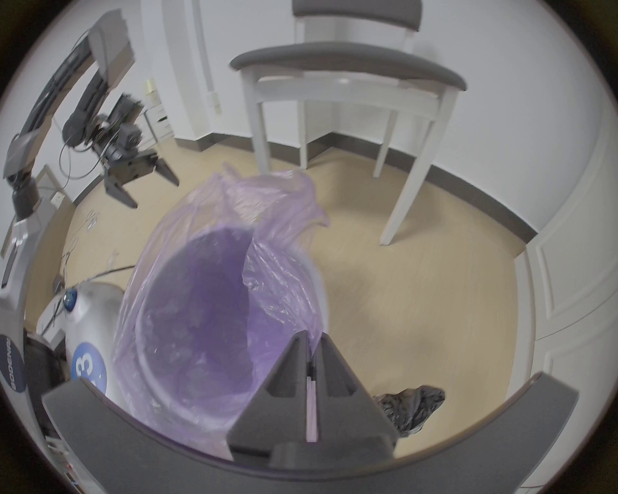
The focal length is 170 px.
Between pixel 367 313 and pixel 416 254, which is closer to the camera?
pixel 367 313

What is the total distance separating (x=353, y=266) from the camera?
0.439 m

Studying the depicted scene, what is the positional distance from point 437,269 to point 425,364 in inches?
10.63

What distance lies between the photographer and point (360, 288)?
0.404m

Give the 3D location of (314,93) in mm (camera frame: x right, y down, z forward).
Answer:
(9, -247, 207)

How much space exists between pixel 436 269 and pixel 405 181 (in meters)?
0.445

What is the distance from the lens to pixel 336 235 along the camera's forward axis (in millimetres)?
501

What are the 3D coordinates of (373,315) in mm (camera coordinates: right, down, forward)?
(152, 160, 363)

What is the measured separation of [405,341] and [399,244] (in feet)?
0.915

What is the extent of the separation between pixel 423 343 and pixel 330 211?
0.475 m

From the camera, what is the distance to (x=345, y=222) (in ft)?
1.741

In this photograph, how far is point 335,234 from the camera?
50.1 centimetres

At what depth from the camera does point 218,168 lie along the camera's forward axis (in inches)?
31.14

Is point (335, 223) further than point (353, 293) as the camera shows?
Yes

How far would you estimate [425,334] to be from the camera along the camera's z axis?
32.4 centimetres

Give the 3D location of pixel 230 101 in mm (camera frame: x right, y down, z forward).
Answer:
(-426, -793, 668)

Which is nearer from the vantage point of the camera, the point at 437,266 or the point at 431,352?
the point at 431,352

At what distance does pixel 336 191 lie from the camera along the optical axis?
0.624 metres

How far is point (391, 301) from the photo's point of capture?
14.91 inches

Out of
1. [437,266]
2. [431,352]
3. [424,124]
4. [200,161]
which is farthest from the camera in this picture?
[200,161]

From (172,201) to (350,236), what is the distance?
0.823 meters

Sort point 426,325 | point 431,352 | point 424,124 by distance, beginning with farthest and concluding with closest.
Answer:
point 424,124 > point 426,325 > point 431,352

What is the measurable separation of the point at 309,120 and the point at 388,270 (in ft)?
2.187
